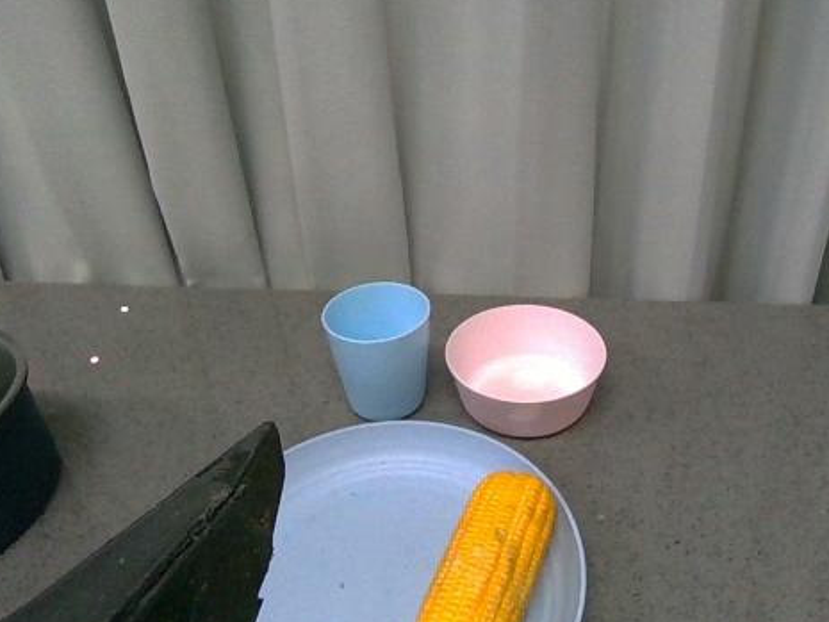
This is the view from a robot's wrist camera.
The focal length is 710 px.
Is the corn left or right of the gripper, and by how much? Give it in mm.
=> Close to 23 mm left.
how far is the corn off the gripper line vertically in the hand cam
Give it in mm.
=> Jog 242 mm down.
how far ahead along the gripper direction is the corn
Give it in mm.
=> 139 mm.
